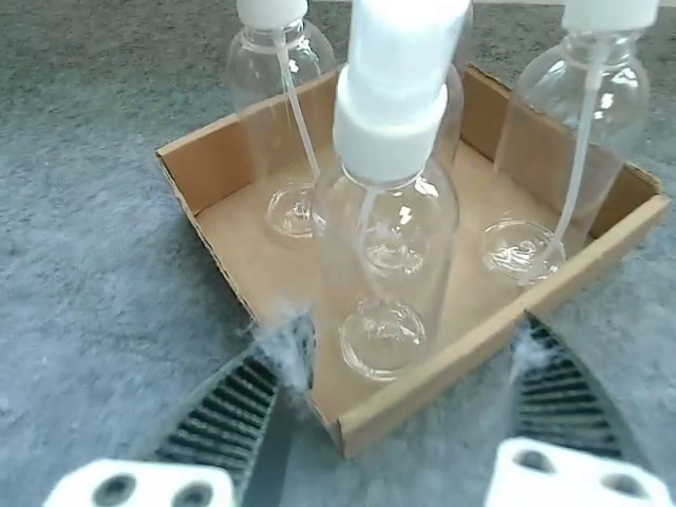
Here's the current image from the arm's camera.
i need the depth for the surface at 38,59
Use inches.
14.6 inches

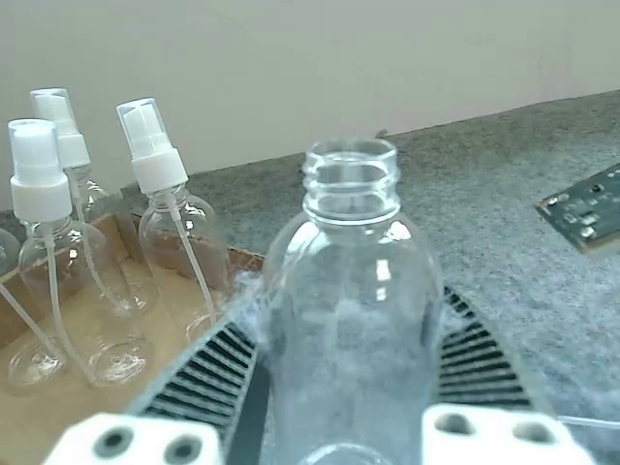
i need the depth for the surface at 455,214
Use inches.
14.2 inches

